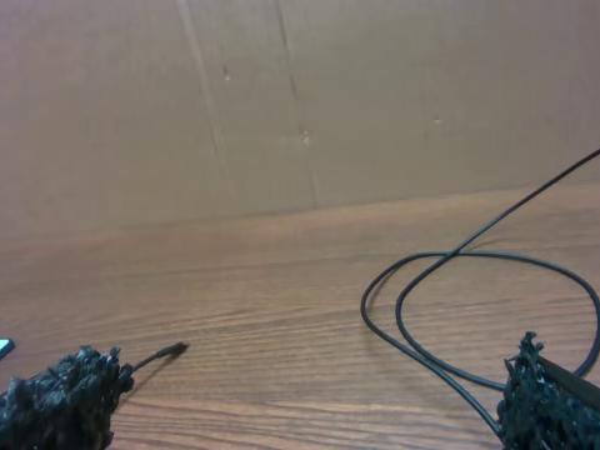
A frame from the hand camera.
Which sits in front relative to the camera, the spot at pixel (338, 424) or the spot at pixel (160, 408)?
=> spot at pixel (338, 424)
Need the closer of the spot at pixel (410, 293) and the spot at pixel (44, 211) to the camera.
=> spot at pixel (410, 293)
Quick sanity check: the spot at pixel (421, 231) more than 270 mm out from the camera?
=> Yes
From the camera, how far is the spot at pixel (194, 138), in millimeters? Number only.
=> 656
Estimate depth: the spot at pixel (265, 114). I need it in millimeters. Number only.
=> 611
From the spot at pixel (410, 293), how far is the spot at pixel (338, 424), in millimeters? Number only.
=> 163
